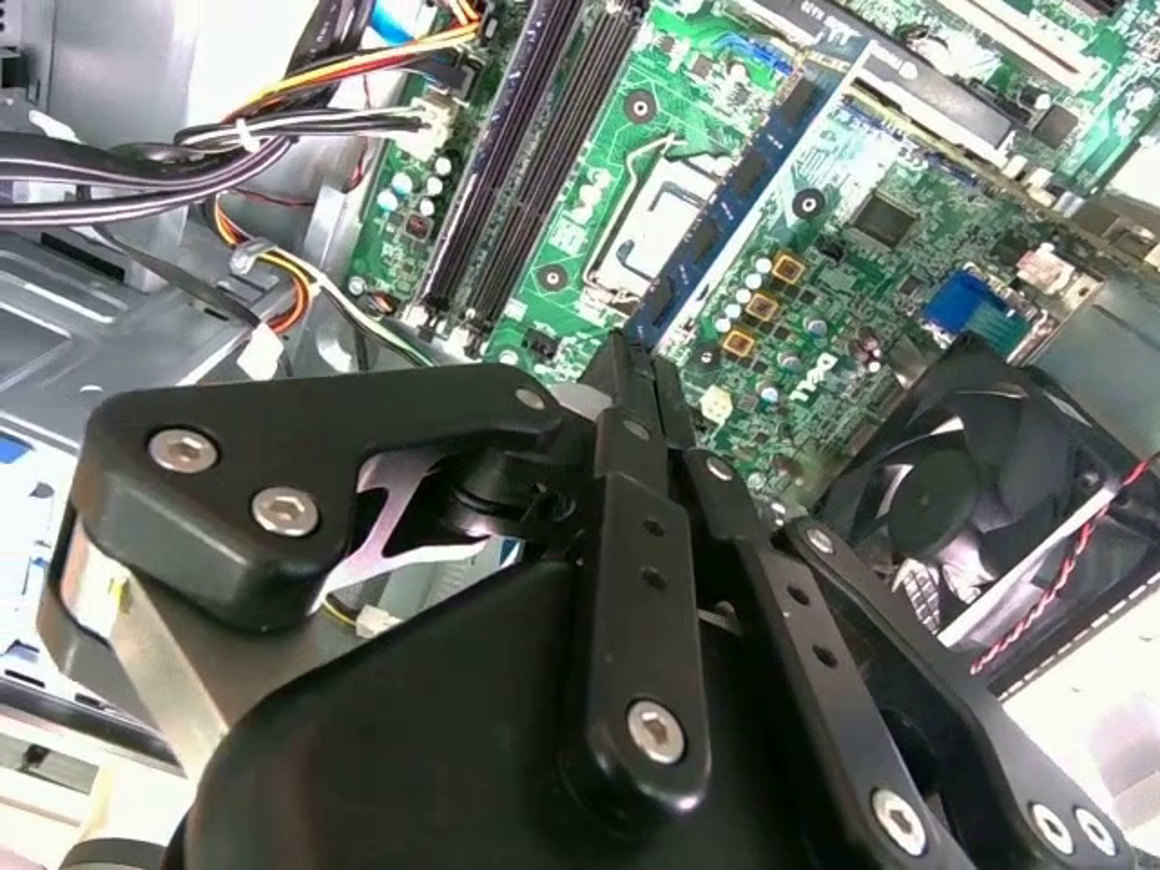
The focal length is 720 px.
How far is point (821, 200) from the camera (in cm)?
27.6
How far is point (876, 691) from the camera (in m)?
0.103
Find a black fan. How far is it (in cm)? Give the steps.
Location: (979, 492)
Edges: (917, 561), (1053, 396)
Size in the image = √((1053 − 917)² + (561 − 396)²) = 214 px
True size ≈ 6.2 cm
Depth = focal length × true size ÷ size in the image = 720 × 6.2 ÷ 214 = 20.9 cm
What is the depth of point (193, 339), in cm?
23.7
